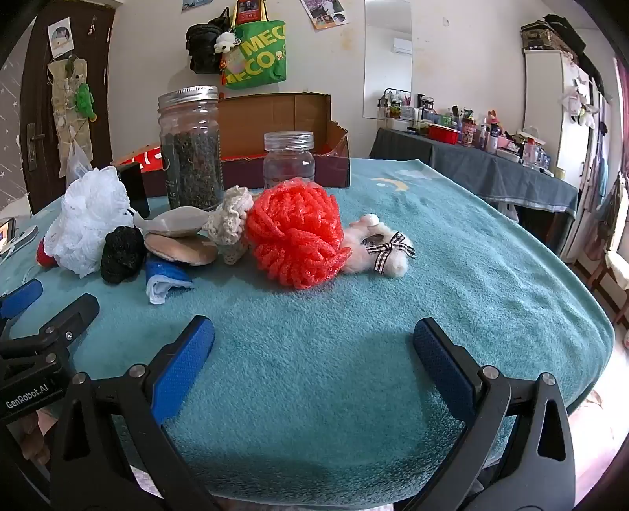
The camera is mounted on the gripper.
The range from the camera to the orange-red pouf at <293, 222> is 12.3 cm.
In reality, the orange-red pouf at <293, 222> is 5.0 cm wide.
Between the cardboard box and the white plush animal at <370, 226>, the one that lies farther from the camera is the cardboard box.
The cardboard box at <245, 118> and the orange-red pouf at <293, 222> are 46.3 cm apart.
